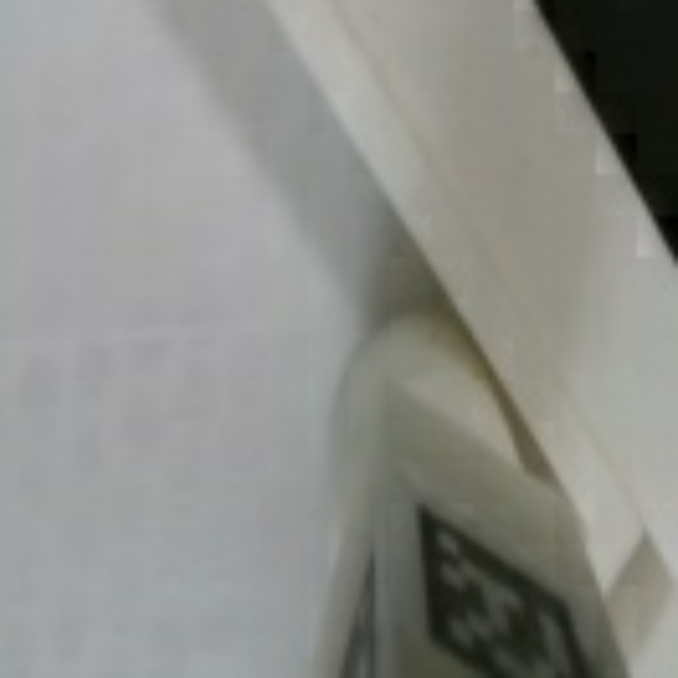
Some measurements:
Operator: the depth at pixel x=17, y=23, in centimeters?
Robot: I'd say 14.7 centimeters.
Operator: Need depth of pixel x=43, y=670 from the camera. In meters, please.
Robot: Somewhere near 0.164 meters.
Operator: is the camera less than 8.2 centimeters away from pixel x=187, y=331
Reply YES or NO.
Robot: NO.
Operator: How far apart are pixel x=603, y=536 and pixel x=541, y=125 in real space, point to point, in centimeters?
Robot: Close to 4.1 centimeters.
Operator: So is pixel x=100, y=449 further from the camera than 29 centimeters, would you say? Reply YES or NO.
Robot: NO.
